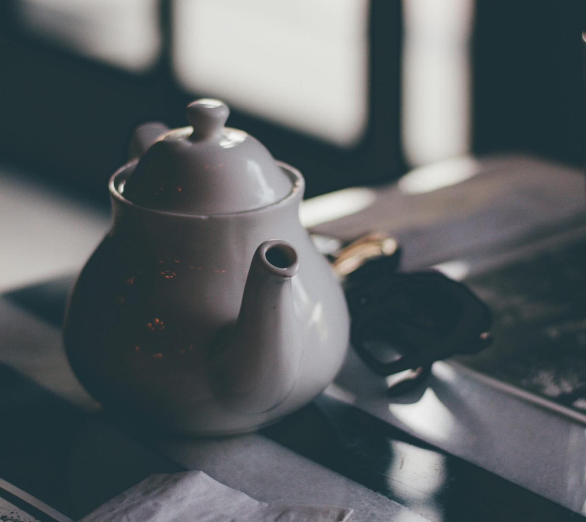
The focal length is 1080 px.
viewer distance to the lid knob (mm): 465
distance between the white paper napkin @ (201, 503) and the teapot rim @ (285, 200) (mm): 134
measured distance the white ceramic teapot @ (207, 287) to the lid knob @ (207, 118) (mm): 74
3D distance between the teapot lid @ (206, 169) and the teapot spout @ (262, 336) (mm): 77
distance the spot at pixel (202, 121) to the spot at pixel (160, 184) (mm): 33
